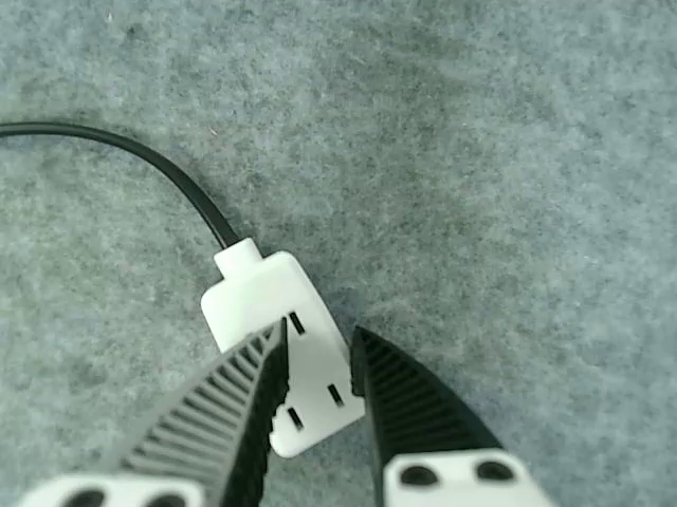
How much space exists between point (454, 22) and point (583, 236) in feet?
0.259

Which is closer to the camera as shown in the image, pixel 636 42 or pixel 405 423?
pixel 405 423

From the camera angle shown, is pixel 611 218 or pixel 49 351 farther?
pixel 611 218

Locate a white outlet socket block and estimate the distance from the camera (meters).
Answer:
[271, 297], 0.127 meters

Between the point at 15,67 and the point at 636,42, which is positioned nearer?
the point at 15,67

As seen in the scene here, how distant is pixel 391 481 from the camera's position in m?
0.071

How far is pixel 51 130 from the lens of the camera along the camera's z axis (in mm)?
128

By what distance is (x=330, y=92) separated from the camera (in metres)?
0.141

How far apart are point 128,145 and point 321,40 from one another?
0.062 metres

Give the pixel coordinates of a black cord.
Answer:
[162,164]

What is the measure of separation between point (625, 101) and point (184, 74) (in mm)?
139

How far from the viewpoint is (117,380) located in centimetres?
13.4

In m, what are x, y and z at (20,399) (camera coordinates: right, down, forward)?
(-0.086, 0.040, 0.131)

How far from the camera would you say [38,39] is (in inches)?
5.05

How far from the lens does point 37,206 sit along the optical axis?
0.425 feet

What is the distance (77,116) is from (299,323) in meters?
0.083

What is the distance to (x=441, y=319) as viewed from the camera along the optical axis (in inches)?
5.87

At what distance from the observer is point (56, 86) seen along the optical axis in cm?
12.9

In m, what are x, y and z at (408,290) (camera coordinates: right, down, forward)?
(0.022, 0.011, 0.147)
